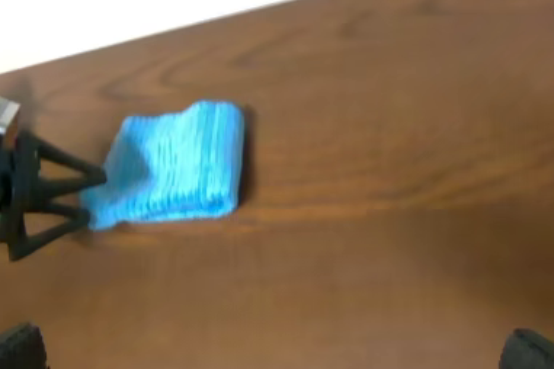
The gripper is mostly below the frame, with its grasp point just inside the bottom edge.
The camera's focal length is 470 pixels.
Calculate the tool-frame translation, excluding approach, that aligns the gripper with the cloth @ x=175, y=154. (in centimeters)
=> Left 9.8 cm; down 9.5 cm.
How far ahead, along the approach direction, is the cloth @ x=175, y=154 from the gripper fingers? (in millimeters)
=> 378 mm.
